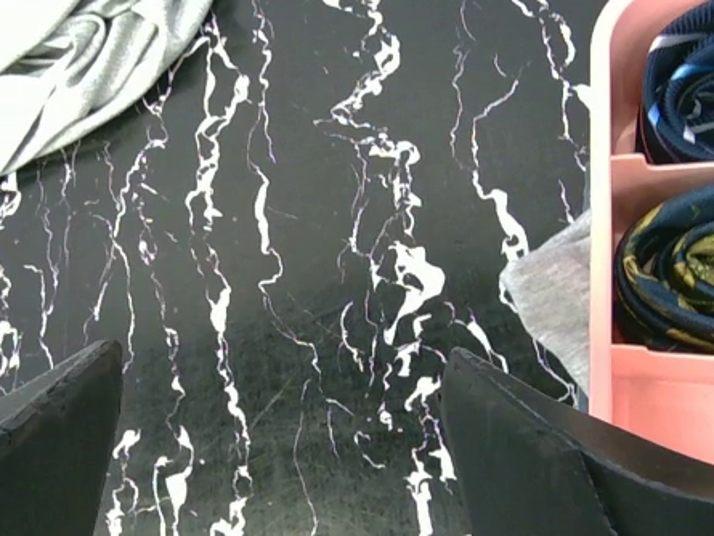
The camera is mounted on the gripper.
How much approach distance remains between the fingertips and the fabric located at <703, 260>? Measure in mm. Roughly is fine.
Roughly 49 mm.
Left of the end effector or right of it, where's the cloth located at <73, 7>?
I'm going with left.
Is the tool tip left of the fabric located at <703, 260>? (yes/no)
Yes
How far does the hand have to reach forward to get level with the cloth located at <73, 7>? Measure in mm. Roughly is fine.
Close to 386 mm.
